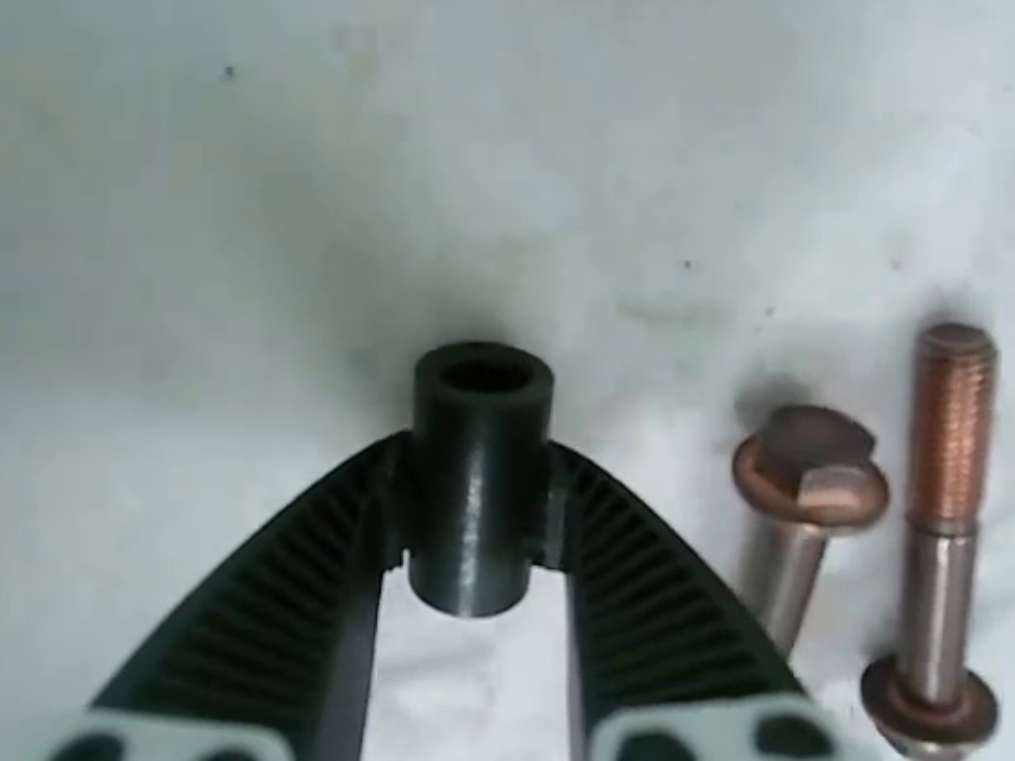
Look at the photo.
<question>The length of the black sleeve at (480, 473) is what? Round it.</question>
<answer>4 cm</answer>
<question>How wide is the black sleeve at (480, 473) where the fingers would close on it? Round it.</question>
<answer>3 cm</answer>
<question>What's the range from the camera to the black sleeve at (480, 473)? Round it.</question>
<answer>12 cm</answer>
